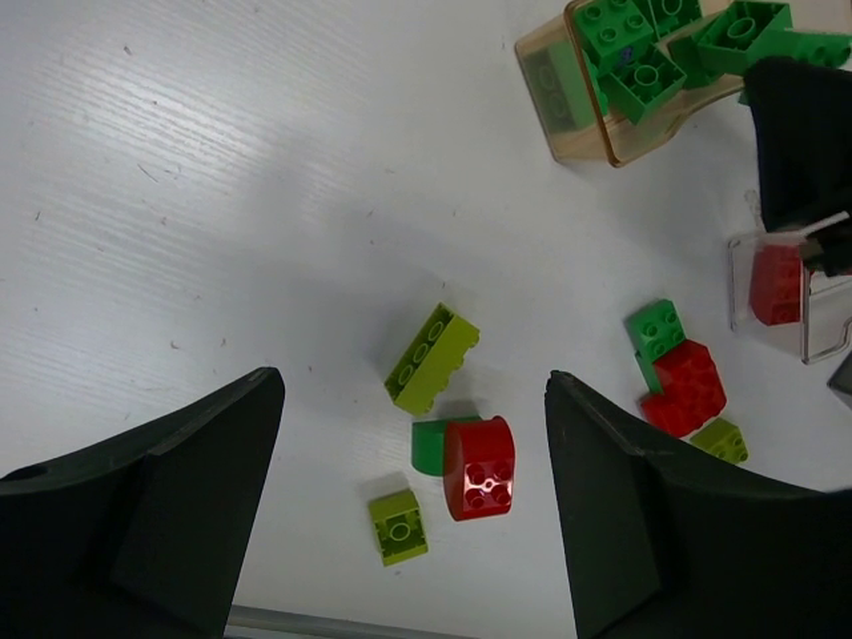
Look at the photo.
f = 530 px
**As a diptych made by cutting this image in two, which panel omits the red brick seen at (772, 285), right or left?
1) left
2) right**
1

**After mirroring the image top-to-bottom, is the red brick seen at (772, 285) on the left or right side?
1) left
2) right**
2

